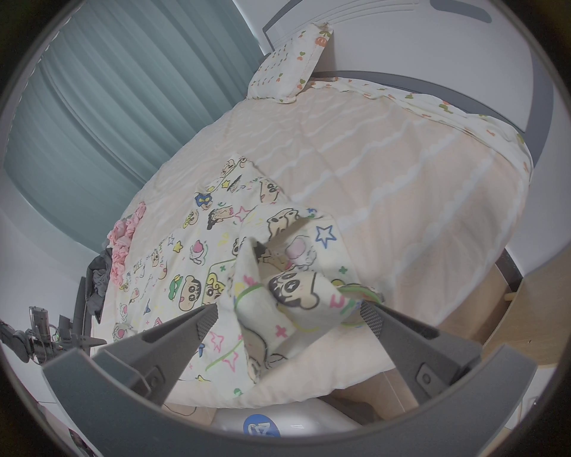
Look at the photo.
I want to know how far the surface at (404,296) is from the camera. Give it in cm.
11.1 centimetres
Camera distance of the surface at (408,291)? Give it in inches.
4.4 inches
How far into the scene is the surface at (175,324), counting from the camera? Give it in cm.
5.2 centimetres
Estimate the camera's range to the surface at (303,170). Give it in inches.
9.2 inches
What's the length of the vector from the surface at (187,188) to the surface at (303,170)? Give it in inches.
14.7 inches
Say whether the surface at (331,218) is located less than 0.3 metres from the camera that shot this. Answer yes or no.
yes
